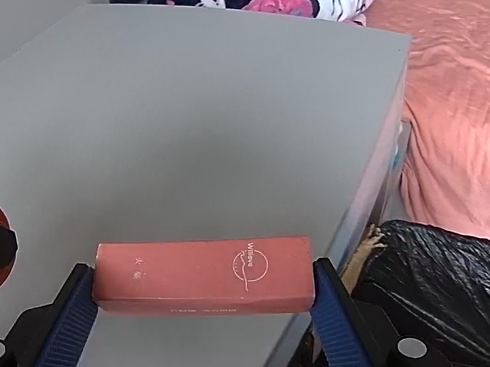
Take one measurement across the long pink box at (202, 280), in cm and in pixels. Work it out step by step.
True span ≈ 2.1 cm
Endpoints: (201, 241), (204, 314)
Span in the image = sqrt((204 - 201)^2 + (314 - 241)^2) = 73 px
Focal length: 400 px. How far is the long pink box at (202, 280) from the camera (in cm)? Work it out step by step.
Distance = focal length * true span / span in the image = 400 * 2.1 / 73 = 11.5 cm
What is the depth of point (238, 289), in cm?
10.8
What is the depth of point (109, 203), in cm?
27.6
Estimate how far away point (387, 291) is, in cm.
34.8
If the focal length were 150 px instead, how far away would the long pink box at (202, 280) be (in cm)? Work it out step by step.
Distance = focal length * true span / span in the image = 150 * 2.1 / 73 = 4.3 cm
